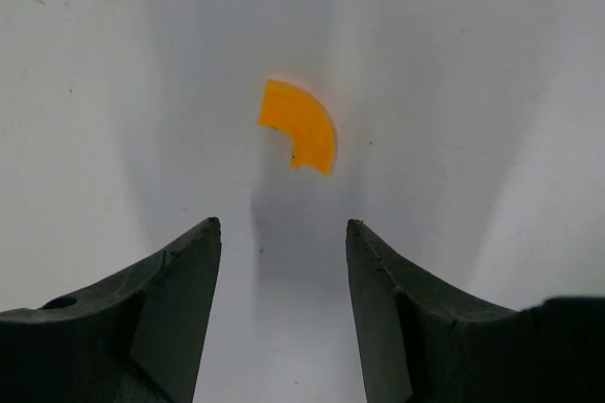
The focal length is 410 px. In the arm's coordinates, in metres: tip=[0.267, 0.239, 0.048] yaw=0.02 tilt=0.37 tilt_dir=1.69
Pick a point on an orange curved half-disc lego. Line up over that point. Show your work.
Orange curved half-disc lego: at (291, 111)
Where the gripper would land: (288, 178)
Gap right in the image ≈ 0.003 m
Gap up in the image ≈ 0.034 m
Image right, in the arm's axes = (cos(yaw), sin(yaw)) = (cos(0.02), sin(0.02)) = (1.000, 0.020)
Image up, in the arm's axes = (-sin(yaw), cos(yaw)) = (-0.020, 1.000)
Move = gap right × image right + gap up × image up = 0.003 × (1.000, 0.020) + 0.034 × (-0.020, 1.000) = (0.002, 0.034) m
Target = tip + move = (0.267, 0.239) + (0.002, 0.034) = (0.269, 0.273) m
Length of the move = √(0.002² + 0.034²) = 0.034 m
Lined up before moving (within 0.02 m)? 0.034 ≥ 0.02, so no
